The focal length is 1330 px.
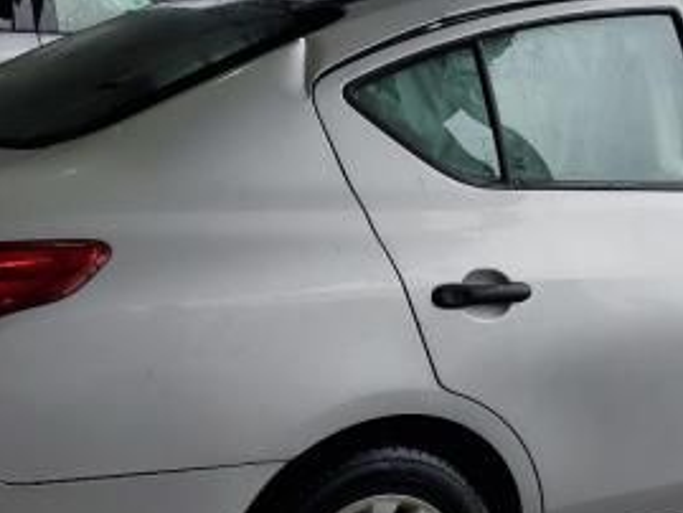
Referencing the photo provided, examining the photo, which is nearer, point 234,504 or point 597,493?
point 234,504

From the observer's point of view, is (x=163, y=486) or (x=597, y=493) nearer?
(x=163, y=486)

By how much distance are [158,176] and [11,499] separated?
607 mm

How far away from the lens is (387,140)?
2.59 meters

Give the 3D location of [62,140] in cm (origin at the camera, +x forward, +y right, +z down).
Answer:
(243, -49, -20)

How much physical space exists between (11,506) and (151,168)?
0.63 metres

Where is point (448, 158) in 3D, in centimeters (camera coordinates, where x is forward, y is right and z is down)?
(266, 21, -19)

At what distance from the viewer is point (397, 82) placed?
8.72 feet

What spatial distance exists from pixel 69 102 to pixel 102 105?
0.44 ft

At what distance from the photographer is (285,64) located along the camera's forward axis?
2574mm

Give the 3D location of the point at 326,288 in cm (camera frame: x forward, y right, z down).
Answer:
(242, -3, 6)

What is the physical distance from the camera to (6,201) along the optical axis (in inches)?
88.3

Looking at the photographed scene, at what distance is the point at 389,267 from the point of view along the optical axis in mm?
2491

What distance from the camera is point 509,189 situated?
8.84 feet

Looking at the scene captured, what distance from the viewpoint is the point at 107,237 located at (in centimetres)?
227

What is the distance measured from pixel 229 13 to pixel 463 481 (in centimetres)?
117

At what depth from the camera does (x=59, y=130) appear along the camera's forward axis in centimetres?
252

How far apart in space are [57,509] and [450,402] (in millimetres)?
770

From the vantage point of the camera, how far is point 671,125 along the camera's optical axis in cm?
303

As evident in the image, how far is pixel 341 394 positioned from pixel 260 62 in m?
0.66
